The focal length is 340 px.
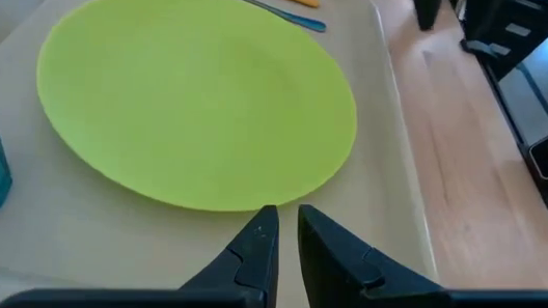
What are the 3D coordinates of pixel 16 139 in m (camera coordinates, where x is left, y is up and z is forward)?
(0.171, 0.010, 0.211)

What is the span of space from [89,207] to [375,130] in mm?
259

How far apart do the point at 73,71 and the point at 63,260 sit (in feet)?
0.474

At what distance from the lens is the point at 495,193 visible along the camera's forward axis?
1.100ft

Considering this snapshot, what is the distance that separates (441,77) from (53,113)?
1.437 feet

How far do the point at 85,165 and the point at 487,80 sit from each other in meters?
0.512

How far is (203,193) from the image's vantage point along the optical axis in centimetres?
21.8

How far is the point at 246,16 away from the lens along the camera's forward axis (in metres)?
0.358

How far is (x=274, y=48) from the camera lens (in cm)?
34.9

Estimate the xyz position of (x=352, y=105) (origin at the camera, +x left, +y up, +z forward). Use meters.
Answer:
(-0.071, 0.044, 0.313)

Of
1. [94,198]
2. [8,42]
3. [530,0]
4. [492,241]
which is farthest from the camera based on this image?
[530,0]

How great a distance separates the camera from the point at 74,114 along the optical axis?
22.4 centimetres

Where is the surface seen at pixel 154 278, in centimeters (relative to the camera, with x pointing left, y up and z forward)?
(7.0, -7.2, 18.8)

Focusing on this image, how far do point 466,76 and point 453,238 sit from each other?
11.14 inches

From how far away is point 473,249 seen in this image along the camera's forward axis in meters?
0.281

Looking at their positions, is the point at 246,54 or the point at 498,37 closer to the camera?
the point at 246,54

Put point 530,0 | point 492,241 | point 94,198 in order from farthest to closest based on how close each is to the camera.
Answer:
point 530,0 → point 492,241 → point 94,198

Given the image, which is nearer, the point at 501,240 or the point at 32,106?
the point at 32,106

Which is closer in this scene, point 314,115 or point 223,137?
point 223,137

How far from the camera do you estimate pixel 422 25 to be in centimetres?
30.3

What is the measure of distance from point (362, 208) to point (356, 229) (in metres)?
0.021

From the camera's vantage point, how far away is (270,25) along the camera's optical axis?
360 mm

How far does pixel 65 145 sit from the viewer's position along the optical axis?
22.1 centimetres
